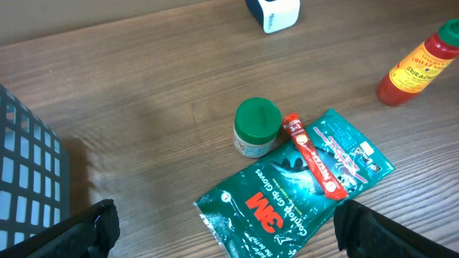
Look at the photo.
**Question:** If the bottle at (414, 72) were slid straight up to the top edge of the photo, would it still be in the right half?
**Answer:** yes

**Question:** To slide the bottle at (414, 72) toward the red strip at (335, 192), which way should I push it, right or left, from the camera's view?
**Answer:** left

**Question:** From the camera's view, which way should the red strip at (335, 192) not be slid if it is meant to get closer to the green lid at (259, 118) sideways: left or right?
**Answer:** right

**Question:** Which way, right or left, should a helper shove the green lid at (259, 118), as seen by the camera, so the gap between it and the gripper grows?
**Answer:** right

